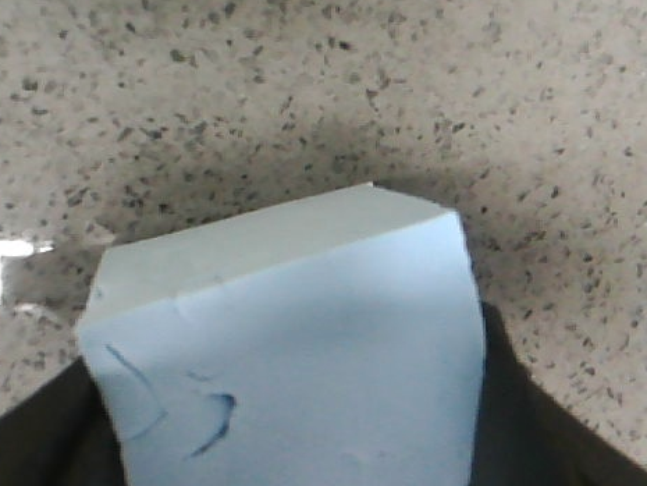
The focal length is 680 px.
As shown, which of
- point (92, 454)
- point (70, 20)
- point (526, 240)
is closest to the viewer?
point (92, 454)

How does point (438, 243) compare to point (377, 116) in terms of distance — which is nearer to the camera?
point (438, 243)

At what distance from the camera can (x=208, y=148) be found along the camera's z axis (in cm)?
15.6

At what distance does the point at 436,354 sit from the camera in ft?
0.357

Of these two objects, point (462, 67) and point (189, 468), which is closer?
point (189, 468)

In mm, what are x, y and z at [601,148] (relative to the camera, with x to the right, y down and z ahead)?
(69, -24, 172)

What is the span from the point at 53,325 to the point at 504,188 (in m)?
0.112

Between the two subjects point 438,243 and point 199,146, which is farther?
point 199,146

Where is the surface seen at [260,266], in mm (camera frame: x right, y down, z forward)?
(-10, 4, 103)

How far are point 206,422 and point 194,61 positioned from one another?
0.276ft

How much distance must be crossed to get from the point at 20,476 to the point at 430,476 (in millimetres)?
64

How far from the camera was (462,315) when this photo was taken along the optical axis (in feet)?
0.354

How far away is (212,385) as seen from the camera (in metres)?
0.102

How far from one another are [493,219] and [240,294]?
89 mm

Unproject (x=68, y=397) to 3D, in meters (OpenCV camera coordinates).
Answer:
(-0.035, 0.021, 0.093)

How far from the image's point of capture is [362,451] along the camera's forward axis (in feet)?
0.361

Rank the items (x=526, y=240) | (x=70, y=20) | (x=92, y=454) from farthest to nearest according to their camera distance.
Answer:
(x=526, y=240) → (x=70, y=20) → (x=92, y=454)

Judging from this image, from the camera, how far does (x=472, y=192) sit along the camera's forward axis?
0.553 feet

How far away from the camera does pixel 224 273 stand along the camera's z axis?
4.08 inches

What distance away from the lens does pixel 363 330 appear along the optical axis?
0.348 feet

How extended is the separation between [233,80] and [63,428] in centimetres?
9.1

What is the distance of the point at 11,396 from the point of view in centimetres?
15.8

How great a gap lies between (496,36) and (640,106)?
0.138 ft
